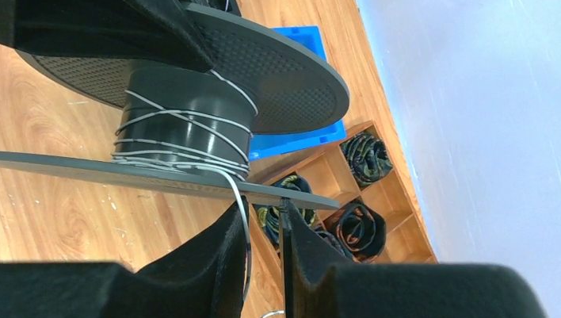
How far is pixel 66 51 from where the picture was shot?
0.428ft

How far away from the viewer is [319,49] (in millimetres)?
445

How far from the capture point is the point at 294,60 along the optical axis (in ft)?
0.515

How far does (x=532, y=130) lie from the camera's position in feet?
1.517

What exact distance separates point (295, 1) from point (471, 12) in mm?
268

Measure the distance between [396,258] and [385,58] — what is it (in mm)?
366

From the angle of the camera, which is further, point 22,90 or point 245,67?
point 22,90

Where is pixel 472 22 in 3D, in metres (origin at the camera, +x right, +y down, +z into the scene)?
(0.277, -0.196, 0.489)

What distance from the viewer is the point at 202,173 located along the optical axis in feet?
0.579

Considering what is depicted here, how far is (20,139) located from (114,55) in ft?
1.082

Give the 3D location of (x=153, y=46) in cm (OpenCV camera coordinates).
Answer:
(-5.2, -4.6, 14.0)

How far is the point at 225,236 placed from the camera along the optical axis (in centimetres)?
9.6

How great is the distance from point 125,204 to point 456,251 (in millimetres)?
563

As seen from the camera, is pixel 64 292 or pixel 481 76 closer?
pixel 64 292

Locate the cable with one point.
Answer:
[240,199]

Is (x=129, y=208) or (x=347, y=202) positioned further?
(x=347, y=202)

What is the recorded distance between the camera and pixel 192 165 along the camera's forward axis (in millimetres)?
175

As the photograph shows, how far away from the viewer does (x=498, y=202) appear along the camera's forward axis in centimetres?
52.8
